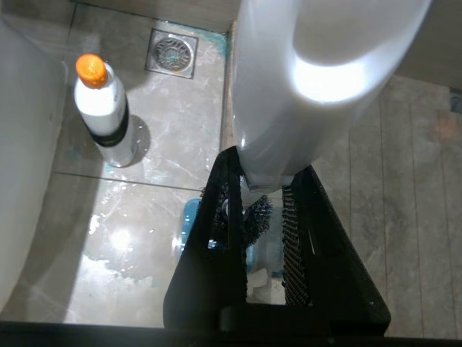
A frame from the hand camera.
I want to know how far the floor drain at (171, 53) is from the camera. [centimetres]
Around 67.4 cm

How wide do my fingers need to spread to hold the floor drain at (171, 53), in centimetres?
Around 10.1 cm

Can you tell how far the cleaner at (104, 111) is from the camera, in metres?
Around 0.383 m

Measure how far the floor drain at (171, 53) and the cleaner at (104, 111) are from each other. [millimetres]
Around 346 mm

